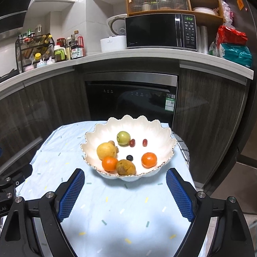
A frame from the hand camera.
Estimate how far the white scalloped bowl near column 163, row 136 lies from the yellow lemon near column 106, row 151 in the physical scene.
19.2 centimetres
Tell me which of the light blue tablecloth near column 115, row 207 and the white scalloped bowl near column 163, row 136 sits nearer to the lens.
The light blue tablecloth
What is the distance between the camera and the green apple near column 123, row 137?
40.1 centimetres
depth of the point at column 78, row 164
35.6 centimetres
